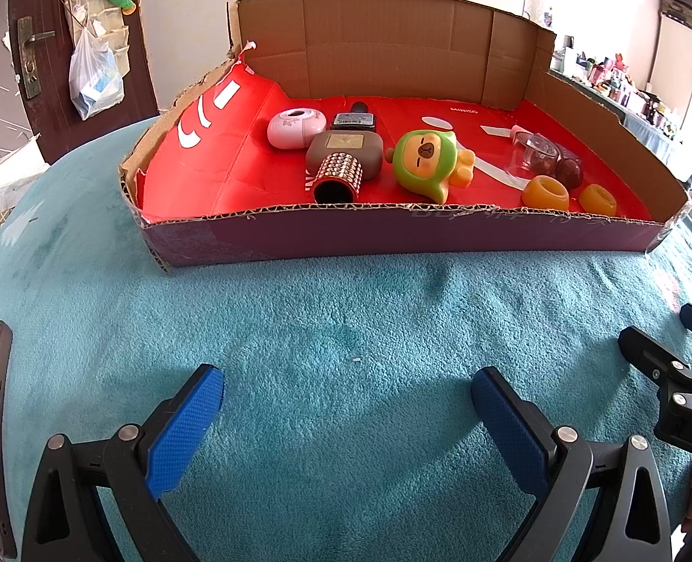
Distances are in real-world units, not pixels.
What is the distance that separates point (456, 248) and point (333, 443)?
0.351 feet

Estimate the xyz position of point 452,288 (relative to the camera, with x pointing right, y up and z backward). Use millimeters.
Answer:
(50, -4, -136)

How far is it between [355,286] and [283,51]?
28.7 cm

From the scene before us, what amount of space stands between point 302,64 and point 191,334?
30.2 cm

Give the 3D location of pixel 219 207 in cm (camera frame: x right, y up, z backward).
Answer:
(-6.9, 4.0, -15.2)

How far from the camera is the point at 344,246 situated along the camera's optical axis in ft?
0.443

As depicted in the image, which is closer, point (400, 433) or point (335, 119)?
point (400, 433)

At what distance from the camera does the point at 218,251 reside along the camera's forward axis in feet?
0.427

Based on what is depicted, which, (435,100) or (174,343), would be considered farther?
(435,100)

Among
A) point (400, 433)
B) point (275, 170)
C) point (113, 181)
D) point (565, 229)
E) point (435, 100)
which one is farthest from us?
point (435, 100)

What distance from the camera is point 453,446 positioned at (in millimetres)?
92

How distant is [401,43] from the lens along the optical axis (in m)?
0.253

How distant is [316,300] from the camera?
0.430ft

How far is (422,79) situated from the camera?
28.7cm

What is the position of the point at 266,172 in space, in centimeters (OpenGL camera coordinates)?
(-5.3, 7.3, -18.8)

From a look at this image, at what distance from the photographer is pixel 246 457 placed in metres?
0.089

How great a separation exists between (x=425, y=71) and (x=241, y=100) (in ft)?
0.690

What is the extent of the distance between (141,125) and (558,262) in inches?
19.80

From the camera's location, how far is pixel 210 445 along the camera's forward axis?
0.295 feet

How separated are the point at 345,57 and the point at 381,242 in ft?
0.873

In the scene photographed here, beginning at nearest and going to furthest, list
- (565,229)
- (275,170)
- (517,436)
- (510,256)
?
(517,436) < (565,229) < (510,256) < (275,170)

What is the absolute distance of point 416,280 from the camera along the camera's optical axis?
0.139 meters
